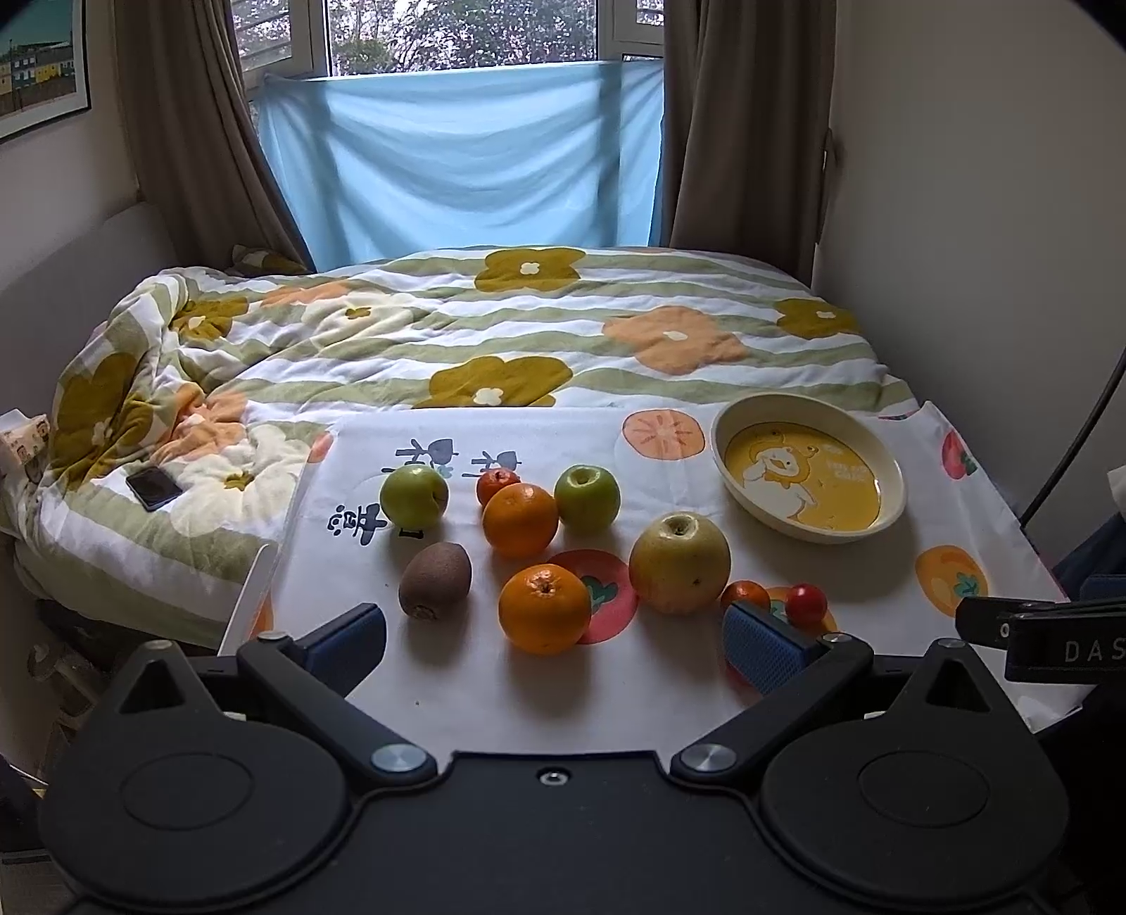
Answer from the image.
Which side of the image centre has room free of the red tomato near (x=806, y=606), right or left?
Left

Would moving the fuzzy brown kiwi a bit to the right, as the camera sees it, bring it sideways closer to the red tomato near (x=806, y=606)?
Yes

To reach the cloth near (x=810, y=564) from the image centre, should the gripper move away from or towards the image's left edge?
Away from

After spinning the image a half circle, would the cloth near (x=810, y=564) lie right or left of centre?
Left

